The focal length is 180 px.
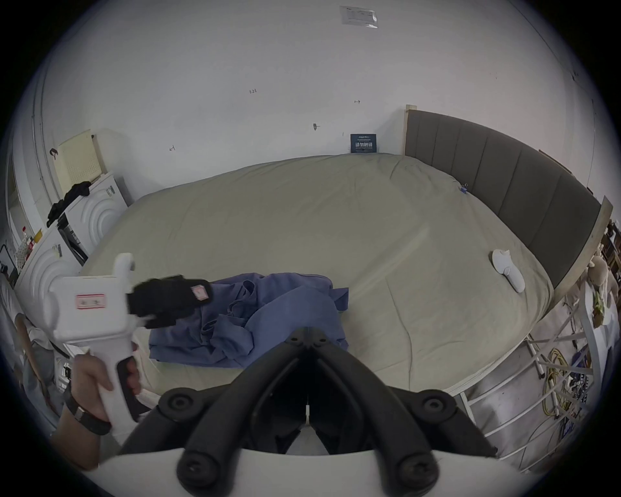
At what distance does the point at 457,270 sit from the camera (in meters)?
0.33

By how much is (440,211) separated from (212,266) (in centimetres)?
66.6

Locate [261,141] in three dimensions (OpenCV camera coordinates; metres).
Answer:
(-0.306, -0.671, 0.998)

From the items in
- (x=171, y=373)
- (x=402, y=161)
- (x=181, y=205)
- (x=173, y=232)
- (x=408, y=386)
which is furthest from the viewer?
(x=402, y=161)

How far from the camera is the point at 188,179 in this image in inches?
42.43

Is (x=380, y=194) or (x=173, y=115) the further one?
(x=173, y=115)

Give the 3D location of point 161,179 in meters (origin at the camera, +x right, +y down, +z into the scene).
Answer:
(-1.134, -0.530, 1.032)

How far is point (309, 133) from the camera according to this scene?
1.00 metres

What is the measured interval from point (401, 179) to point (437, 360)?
66.5 centimetres

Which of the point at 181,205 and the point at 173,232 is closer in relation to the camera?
the point at 173,232

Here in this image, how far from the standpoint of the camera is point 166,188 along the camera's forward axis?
1.08m

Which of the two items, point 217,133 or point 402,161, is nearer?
point 402,161

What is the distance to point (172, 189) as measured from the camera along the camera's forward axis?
0.97m

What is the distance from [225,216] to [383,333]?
0.56m

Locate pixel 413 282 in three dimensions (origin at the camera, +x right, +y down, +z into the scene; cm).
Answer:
(20.6, 6.7, 32.7)

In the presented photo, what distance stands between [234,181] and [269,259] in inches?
24.81

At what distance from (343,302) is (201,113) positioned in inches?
50.88

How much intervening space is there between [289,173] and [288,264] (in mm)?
570

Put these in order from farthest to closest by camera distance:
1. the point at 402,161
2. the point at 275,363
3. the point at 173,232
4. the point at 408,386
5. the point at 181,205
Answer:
the point at 402,161, the point at 181,205, the point at 173,232, the point at 408,386, the point at 275,363

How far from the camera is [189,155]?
972 mm

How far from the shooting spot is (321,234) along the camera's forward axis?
1.505 feet

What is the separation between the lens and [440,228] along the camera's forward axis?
0.42 m

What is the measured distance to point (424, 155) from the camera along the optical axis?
784 mm
